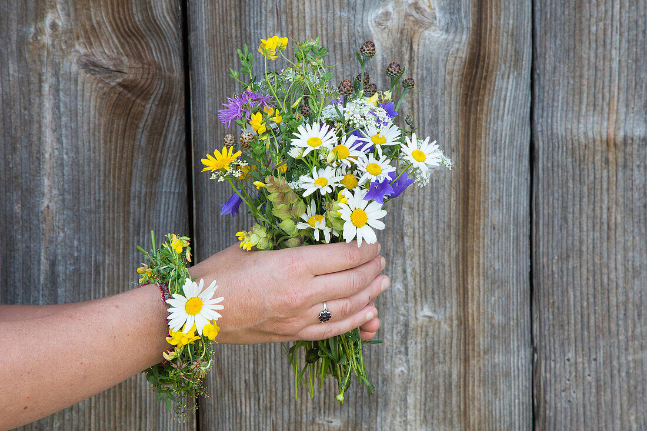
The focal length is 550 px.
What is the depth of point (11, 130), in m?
0.589
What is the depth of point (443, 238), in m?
0.616
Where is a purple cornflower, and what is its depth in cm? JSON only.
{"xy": [242, 106], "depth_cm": 48.0}
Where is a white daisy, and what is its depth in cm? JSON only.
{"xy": [193, 307], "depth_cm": 43.7}
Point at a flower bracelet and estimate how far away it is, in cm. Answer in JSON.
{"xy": [181, 323], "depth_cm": 43.1}
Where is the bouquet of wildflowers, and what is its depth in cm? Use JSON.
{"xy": [318, 168], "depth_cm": 45.2}
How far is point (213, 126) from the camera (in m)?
0.615
